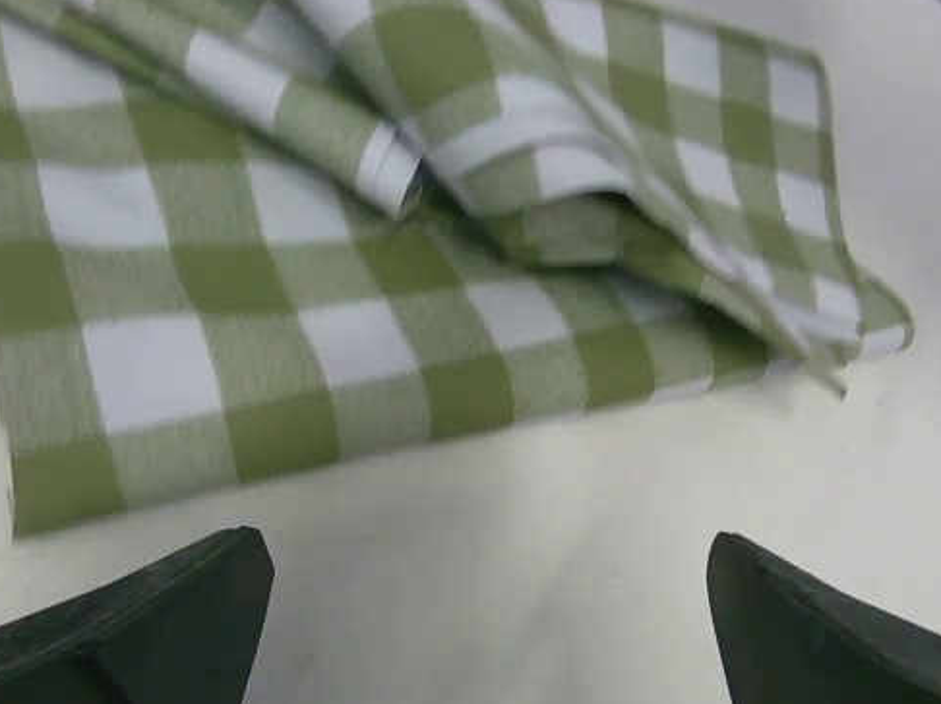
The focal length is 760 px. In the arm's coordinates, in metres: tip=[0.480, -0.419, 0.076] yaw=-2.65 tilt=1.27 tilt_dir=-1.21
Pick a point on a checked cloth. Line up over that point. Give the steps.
Checked cloth: pixel (291, 229)
Spot straight below the gripper: (406, 586)
Error right in the picture ≈ -0.038 m
Error up in the picture ≈ 0.092 m
Picture right, in the arm's axes = (cos(yaw), sin(yaw)) = (cos(-2.65), sin(-2.65)) = (-0.882, -0.472)
Picture up, in the arm's axes = (-sin(yaw), cos(yaw)) = (0.472, -0.882)
Move = error right * picture right + error up * picture up = -0.038 * (-0.882, -0.472) + 0.092 * (0.472, -0.882) = (0.077, -0.063) m
Goal = tip + move = (0.480, -0.419) + (0.077, -0.063) = (0.557, -0.482) m
Distance to move = sqrt(0.077^2 + (-0.063)^2) = 0.099 m
Lined up to begin with (within 0.02 m)? 0.099 >= 0.02, so no
